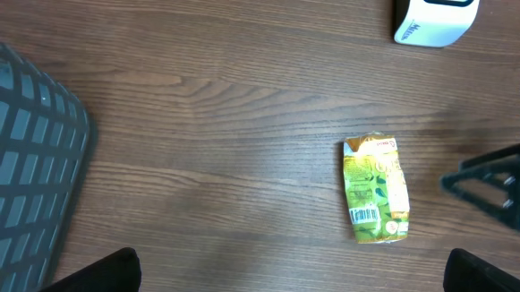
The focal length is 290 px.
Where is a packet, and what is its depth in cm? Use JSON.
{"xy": [376, 189], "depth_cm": 34.4}
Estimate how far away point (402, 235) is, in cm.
34.2
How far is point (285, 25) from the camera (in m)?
0.402
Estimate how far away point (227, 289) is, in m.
0.366
